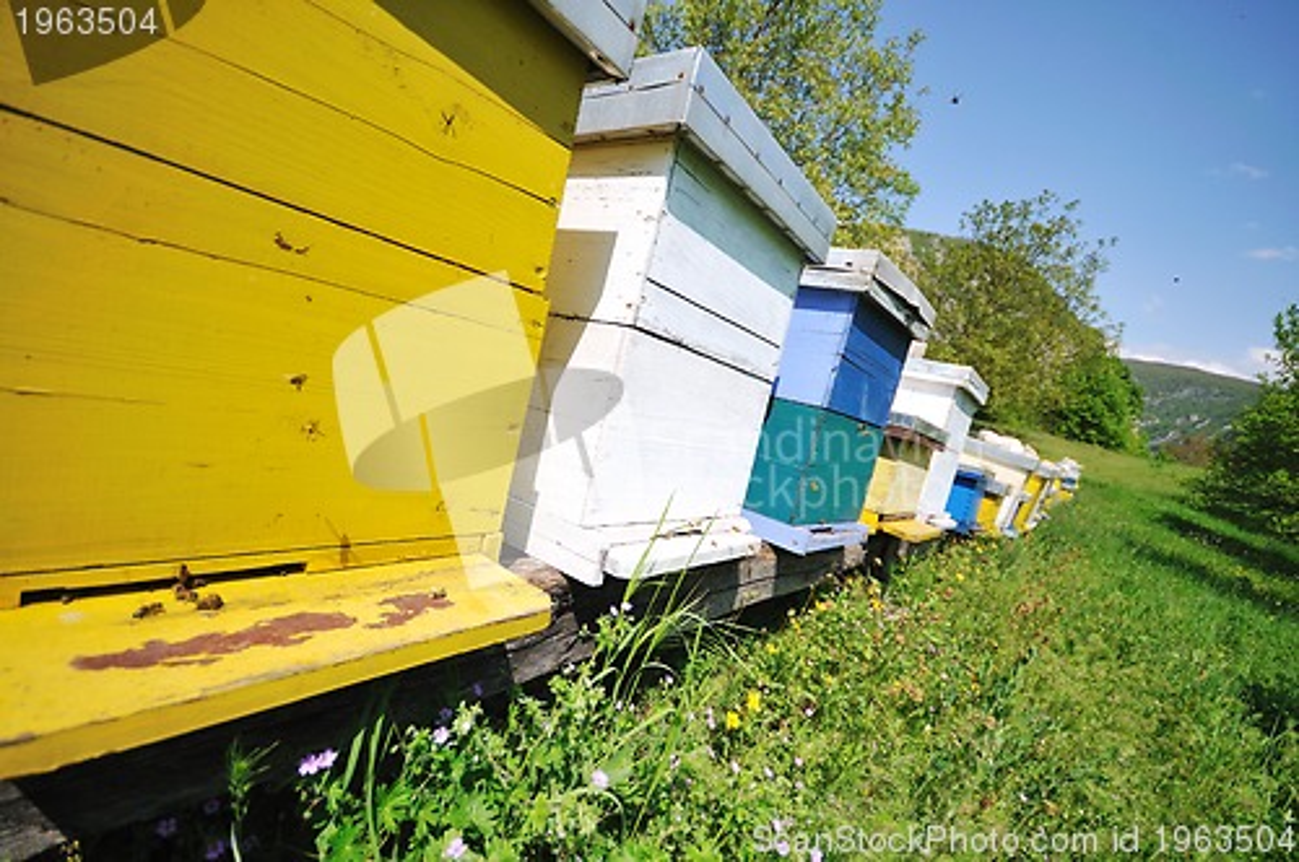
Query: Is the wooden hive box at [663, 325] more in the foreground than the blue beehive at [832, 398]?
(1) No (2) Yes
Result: (2)
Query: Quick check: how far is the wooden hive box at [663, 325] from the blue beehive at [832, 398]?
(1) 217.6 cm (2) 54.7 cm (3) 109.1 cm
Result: (2)
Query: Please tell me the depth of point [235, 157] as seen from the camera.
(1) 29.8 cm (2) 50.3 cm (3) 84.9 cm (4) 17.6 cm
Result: (2)
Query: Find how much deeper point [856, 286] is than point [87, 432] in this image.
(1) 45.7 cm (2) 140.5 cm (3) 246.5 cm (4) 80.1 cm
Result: (4)
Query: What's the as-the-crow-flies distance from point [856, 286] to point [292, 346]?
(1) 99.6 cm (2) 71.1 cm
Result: (1)
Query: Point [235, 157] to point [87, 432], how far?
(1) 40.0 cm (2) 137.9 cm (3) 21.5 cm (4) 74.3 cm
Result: (3)
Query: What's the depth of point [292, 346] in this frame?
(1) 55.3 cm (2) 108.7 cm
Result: (1)
